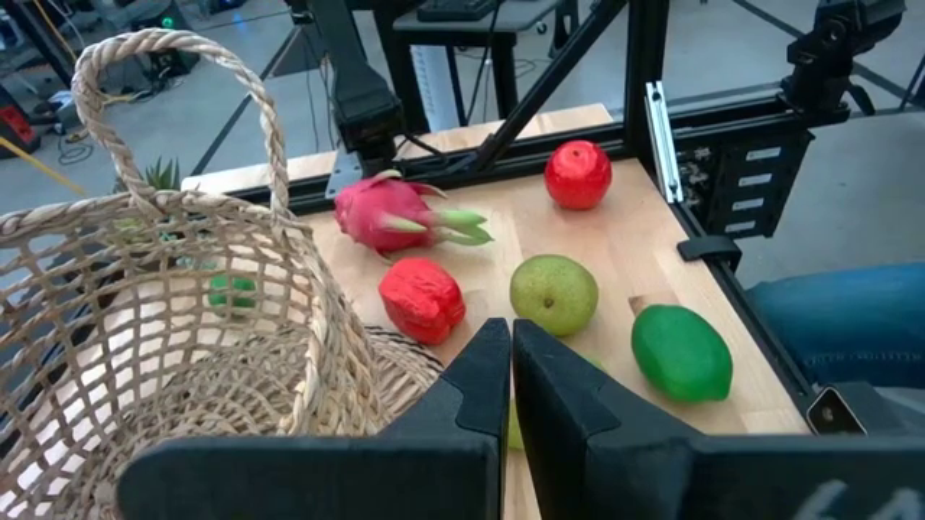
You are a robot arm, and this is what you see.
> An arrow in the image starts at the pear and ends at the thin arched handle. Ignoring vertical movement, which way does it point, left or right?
left
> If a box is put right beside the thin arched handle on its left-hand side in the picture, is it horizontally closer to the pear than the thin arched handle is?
no
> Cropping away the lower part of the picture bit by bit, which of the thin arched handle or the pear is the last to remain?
the thin arched handle
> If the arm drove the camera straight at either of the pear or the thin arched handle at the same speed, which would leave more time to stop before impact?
the pear
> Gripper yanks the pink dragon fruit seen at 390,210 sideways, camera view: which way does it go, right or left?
right
